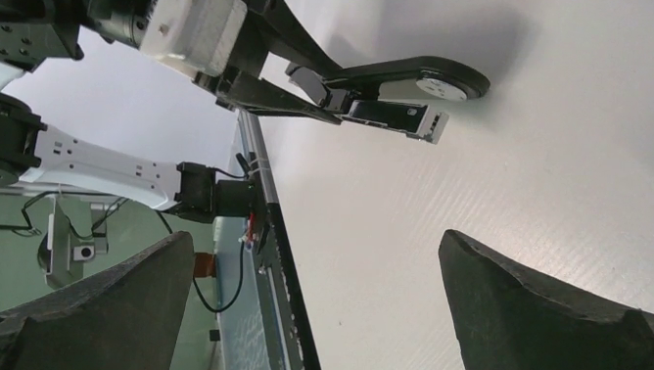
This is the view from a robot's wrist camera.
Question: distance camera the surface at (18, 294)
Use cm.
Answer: 149.6 centimeters

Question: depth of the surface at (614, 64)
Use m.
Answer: 0.164 meters

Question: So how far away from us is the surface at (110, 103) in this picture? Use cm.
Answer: 85.7 centimeters

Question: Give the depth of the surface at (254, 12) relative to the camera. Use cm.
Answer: 26.6 centimeters

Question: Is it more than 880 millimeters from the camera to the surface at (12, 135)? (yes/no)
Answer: no

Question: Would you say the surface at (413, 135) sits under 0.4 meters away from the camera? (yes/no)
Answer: yes

